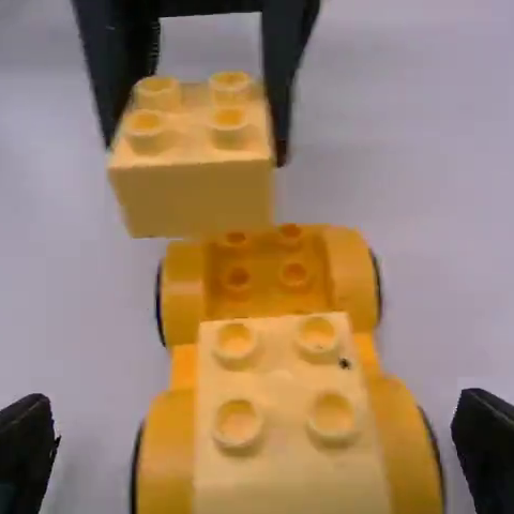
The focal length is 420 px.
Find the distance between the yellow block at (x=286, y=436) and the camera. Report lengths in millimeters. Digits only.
70

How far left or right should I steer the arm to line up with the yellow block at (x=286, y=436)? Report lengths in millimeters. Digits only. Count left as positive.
-5

